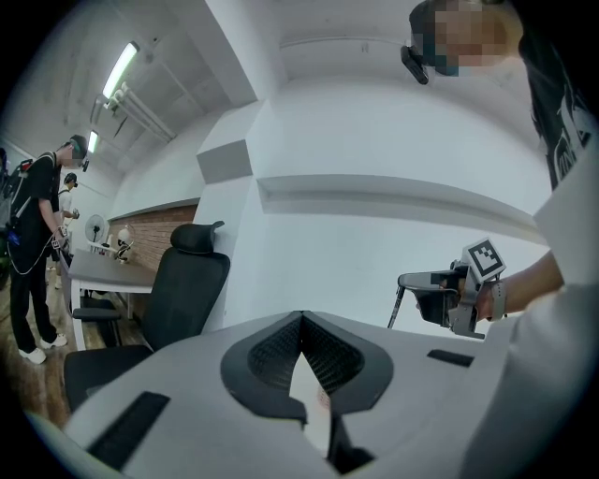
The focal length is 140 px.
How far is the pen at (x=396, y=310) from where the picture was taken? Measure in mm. I'd say 218 mm.
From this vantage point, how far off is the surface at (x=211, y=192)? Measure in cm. About 80.9 cm.
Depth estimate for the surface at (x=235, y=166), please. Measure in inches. It's roughly 29.0 in from the lens.
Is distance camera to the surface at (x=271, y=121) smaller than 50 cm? No.
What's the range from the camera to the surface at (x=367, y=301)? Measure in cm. It's about 63.0 cm away.
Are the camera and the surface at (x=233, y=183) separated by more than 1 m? No.
